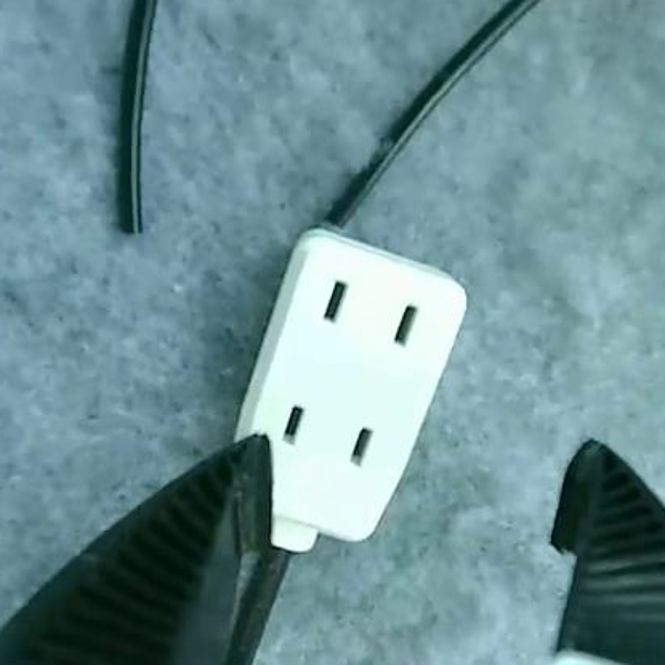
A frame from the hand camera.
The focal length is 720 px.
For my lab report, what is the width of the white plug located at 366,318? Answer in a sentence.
The white plug located at 366,318 is approximately 1.2 inches in width.

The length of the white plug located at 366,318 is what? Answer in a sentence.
Tip to tip, the white plug located at 366,318 measures about 2.2 inches.

